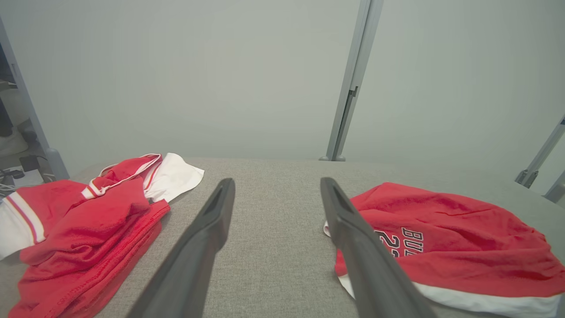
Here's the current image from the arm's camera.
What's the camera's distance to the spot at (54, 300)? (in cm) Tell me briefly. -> The range from the camera to the spot at (54, 300) is 17.2 cm.
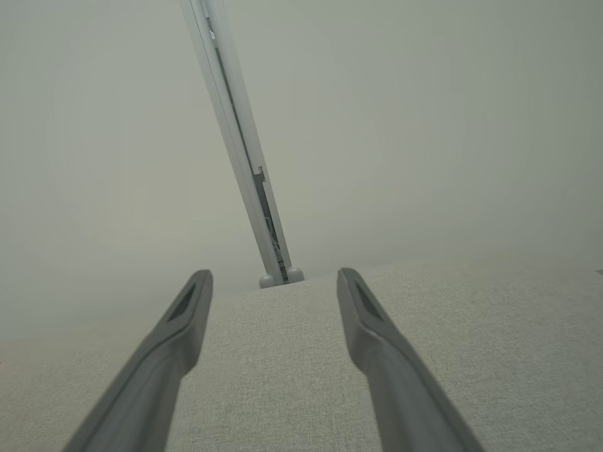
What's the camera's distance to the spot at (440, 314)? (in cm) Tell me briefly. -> The range from the camera to the spot at (440, 314) is 33.7 cm.
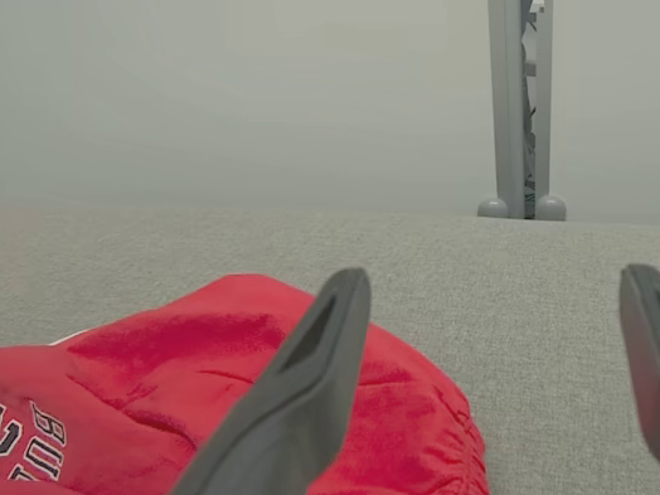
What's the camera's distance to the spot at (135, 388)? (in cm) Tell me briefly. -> The range from the camera to the spot at (135, 388) is 31.5 cm.
